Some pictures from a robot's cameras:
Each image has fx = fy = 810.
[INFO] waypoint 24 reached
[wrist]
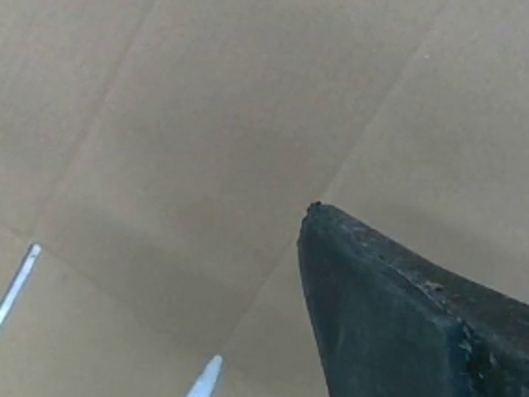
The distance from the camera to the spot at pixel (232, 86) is 21 centimetres.
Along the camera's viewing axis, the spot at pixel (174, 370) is 23 centimetres out.
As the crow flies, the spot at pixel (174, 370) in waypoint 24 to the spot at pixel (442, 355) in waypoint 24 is 14 centimetres.
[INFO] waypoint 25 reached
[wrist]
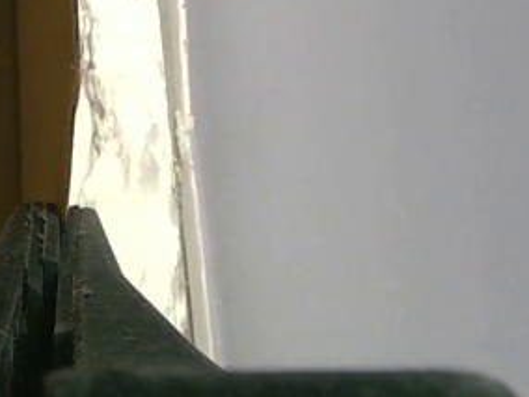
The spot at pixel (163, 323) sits 9 centimetres from the camera.
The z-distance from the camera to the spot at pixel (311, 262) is 52 centimetres.
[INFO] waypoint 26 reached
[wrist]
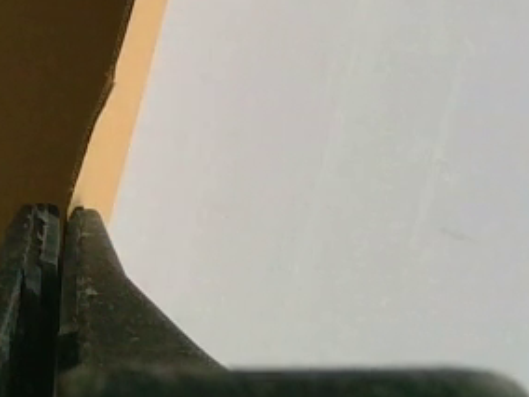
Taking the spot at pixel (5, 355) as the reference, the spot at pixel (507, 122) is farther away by 47 centimetres.
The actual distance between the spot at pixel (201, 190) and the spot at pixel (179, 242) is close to 4 centimetres.
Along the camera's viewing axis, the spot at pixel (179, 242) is 58 centimetres out.
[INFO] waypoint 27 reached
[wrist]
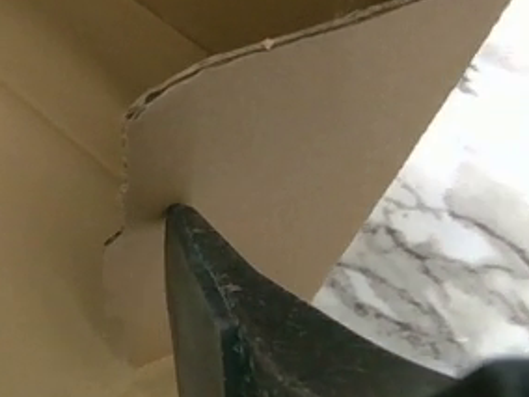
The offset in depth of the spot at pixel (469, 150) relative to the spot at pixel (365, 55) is 17 centimetres.
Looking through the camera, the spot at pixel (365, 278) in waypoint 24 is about 12 centimetres away.
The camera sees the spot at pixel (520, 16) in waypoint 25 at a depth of 45 centimetres.
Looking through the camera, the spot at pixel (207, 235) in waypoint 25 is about 55 centimetres away.
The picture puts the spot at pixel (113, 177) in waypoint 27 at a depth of 29 centimetres.
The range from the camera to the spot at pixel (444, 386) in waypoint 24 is 10 centimetres.
